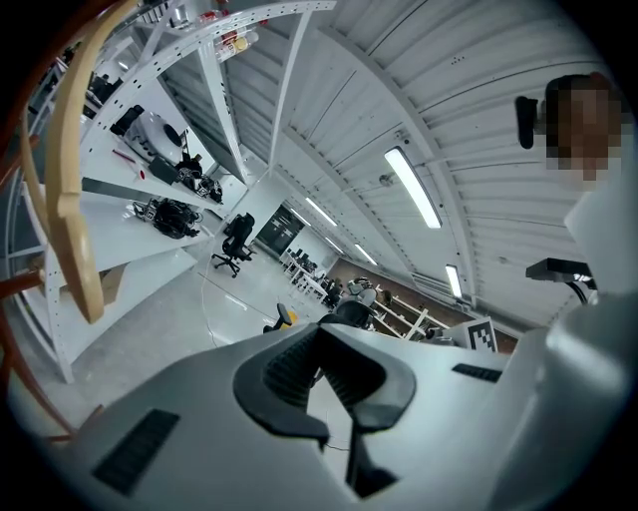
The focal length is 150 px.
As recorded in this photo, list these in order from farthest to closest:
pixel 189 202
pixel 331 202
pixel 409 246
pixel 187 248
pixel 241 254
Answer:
pixel 331 202, pixel 409 246, pixel 241 254, pixel 187 248, pixel 189 202

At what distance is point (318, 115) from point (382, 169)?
1256mm

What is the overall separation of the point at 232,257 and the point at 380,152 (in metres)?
3.318

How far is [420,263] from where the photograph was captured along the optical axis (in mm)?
3574

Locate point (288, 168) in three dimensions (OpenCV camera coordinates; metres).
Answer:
(-0.829, -2.458, 3.911)

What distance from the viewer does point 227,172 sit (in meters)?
1.752

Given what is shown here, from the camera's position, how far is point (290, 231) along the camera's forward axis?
14.464ft

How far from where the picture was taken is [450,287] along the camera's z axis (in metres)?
3.037

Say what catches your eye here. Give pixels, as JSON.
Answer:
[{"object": "hanger", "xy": [71, 199]}]

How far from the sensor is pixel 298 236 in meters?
4.443

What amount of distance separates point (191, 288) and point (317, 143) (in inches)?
118.28

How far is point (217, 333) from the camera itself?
49.98 inches

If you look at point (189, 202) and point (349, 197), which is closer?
point (189, 202)

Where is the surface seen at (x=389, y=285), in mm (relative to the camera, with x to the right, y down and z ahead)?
(2392, 1065, 4684)

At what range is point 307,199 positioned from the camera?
168.18 inches

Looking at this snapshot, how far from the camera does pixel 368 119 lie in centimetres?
139.4

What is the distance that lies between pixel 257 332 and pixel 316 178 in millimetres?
3462

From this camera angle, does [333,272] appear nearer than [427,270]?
No
